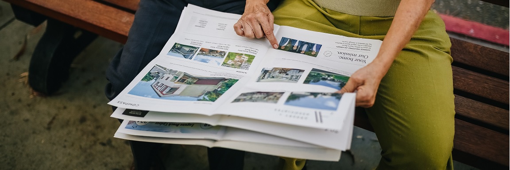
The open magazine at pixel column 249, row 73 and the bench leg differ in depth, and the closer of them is the open magazine.
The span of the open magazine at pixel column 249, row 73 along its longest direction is 2 feet.
